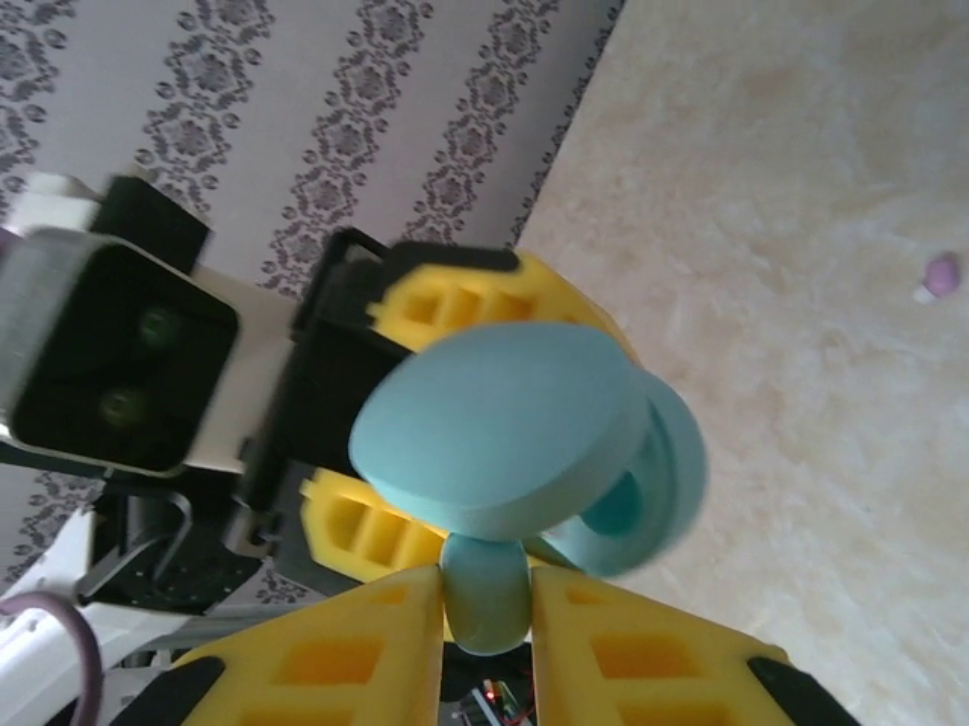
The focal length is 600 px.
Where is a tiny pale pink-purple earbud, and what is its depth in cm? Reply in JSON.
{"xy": [942, 274], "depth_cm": 34.7}
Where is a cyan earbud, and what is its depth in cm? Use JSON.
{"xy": [485, 590], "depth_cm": 8.8}
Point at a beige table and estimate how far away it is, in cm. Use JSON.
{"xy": [788, 182], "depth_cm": 44.4}
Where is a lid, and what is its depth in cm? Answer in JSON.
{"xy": [507, 424], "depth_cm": 8.9}
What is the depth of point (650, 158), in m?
0.56
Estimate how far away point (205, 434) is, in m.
0.15
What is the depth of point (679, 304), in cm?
49.4
